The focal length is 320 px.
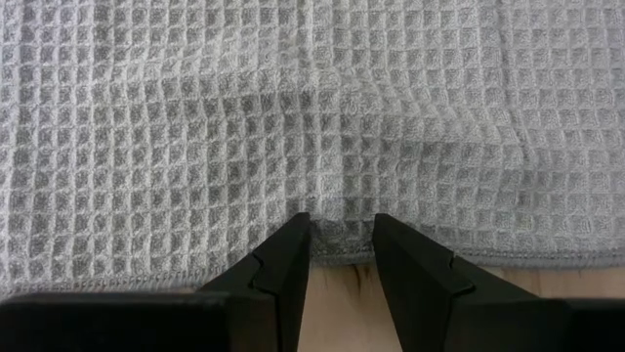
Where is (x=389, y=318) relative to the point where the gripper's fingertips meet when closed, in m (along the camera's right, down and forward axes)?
(0.017, 0.031, 0.004)

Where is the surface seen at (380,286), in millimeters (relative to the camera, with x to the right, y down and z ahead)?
(24, 39, 114)

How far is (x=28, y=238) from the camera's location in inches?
4.01

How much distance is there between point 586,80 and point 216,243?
14.7 cm

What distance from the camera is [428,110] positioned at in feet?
0.37

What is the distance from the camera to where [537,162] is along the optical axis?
0.11m

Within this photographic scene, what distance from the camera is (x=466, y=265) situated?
0.227 ft

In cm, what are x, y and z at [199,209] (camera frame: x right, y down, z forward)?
(-3.9, 1.0, 10.7)

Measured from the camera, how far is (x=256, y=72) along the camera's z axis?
108 mm

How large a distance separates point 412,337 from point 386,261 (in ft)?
0.07

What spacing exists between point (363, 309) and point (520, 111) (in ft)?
0.30

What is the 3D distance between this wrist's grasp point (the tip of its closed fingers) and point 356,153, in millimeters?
28

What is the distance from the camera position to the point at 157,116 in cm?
10.8

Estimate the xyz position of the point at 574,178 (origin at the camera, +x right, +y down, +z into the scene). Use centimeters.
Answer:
(9.4, 0.0, 11.3)

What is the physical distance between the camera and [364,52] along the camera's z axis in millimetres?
118

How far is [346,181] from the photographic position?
0.11m

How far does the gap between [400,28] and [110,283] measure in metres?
0.14

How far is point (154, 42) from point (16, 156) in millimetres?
59

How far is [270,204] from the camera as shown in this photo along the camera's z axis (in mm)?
108

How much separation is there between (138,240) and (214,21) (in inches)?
3.22

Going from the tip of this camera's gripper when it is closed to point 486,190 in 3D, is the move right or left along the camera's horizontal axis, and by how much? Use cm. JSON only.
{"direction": "right", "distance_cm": 5.1}

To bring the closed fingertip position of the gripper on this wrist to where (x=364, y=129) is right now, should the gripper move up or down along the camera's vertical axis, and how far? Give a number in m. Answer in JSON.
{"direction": "up", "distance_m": 0.036}
